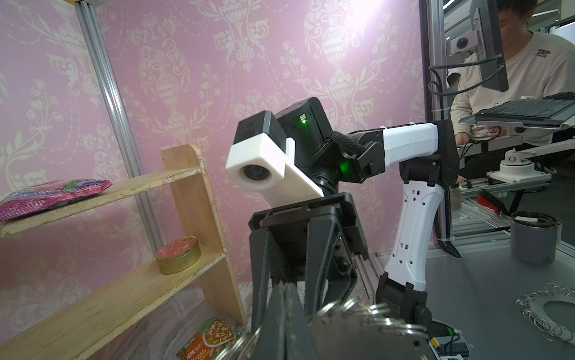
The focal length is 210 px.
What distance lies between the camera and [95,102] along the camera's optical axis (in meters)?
0.646

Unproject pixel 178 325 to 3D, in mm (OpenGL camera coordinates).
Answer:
(-328, -408, -635)

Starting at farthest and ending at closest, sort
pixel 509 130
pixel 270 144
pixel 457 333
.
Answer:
pixel 509 130, pixel 457 333, pixel 270 144

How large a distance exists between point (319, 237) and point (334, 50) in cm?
63.0

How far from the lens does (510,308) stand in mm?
483

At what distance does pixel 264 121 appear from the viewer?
13.5 centimetres

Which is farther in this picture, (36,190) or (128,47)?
(128,47)

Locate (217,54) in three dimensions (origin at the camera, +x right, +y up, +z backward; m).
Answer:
(-0.222, 0.372, -0.653)

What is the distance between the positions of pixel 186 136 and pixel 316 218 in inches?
27.11

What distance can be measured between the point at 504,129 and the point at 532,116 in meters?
0.177

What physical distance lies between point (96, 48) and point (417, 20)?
97.4cm

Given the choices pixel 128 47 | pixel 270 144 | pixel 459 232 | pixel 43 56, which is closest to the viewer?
pixel 270 144

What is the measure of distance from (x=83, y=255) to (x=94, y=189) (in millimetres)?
357

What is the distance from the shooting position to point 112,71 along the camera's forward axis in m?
0.685

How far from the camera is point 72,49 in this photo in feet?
1.959

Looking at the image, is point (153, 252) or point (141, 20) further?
point (153, 252)

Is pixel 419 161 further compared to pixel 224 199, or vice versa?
pixel 224 199

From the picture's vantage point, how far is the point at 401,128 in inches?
13.53

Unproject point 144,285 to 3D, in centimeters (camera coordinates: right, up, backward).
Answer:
(-32.2, -22.1, -47.1)

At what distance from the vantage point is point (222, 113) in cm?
69.4

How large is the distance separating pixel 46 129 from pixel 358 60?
85.6 cm

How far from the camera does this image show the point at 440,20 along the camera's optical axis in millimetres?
556

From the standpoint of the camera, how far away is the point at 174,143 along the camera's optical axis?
729mm
